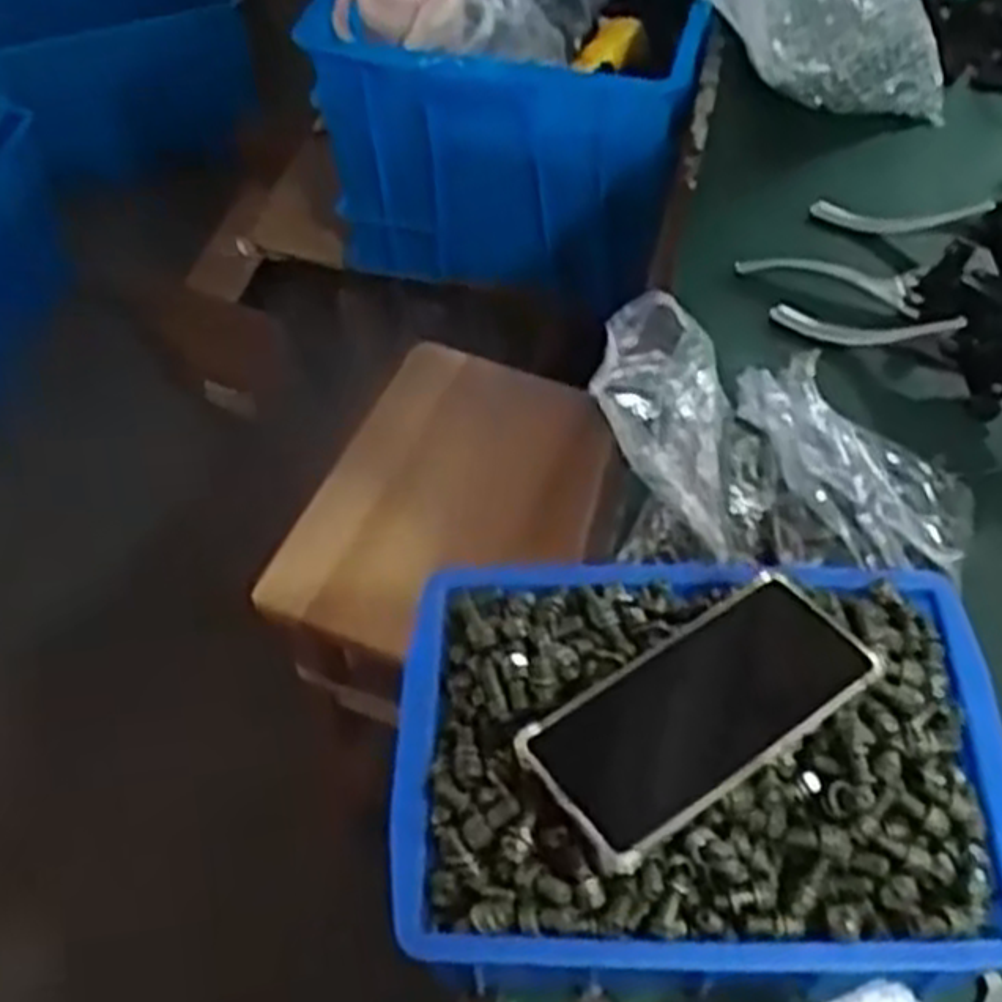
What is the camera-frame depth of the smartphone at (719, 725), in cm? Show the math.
Edge pixels: (560, 809), (823, 610)
Actual size across the view ~ 15.3 cm
Size in pixels = sqrt((823 - 560)**2 + (809 - 610)**2) = 330 px
Focal length ~ 1190 px
Distance from the camera = focal length * actual size / size in pixels = 1190 * 15.3 / 330 = 55.2 cm
